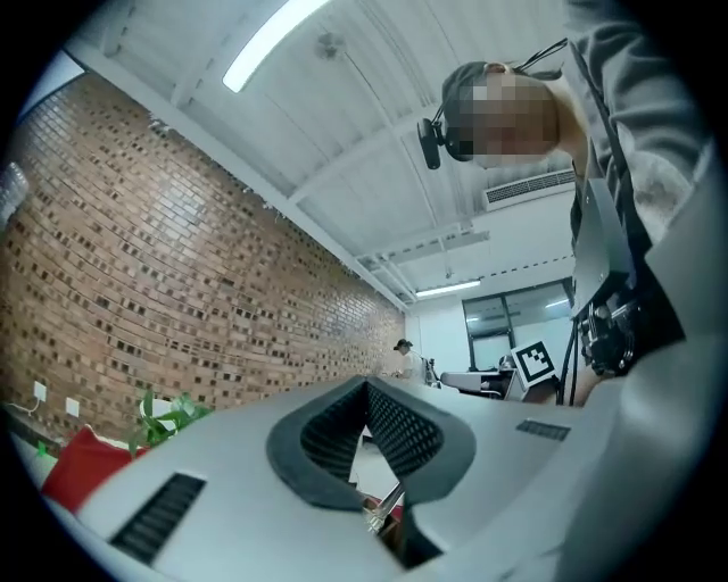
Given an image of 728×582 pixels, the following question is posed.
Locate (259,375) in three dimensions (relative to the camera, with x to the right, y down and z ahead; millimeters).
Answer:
(-892, 769, 1274)

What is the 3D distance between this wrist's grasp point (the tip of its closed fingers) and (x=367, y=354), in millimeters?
2837

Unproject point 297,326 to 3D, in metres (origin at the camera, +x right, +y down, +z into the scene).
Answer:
(-0.691, 0.418, 1.737)

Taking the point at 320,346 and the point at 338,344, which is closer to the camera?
the point at 320,346

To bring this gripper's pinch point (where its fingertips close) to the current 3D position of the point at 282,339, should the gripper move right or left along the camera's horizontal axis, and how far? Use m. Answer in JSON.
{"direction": "left", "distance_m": 0.788}

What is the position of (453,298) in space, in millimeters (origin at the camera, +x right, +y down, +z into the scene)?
(2411, 294, 4293)

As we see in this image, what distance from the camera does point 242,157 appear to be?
156.6 cm

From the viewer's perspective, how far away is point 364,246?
3.07 meters

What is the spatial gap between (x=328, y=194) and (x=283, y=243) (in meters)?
0.94

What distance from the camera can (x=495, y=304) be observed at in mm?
3707

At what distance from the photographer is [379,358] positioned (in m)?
3.02

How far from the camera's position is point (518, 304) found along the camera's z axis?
3373mm

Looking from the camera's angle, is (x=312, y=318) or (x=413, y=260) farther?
(x=413, y=260)

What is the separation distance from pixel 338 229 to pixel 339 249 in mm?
359

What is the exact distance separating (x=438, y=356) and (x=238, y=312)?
412.8cm

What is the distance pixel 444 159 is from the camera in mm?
1573

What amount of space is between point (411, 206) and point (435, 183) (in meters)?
0.45

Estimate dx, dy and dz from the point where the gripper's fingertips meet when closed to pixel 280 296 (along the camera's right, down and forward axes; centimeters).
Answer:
(-83.9, 3.5, 153.3)

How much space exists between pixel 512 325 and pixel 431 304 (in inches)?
83.01

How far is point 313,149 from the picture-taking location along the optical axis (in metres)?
1.59

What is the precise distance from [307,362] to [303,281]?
909 millimetres

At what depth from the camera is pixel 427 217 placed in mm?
2377

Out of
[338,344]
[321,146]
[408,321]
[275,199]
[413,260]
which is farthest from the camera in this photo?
[408,321]

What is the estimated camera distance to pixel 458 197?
1984 mm

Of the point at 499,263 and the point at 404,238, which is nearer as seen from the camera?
the point at 404,238

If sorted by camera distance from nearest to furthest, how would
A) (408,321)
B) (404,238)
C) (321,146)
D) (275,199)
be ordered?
1. (321,146)
2. (275,199)
3. (404,238)
4. (408,321)

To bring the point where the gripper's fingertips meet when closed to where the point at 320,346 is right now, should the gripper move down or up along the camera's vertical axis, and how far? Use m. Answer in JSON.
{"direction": "down", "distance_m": 0.640}
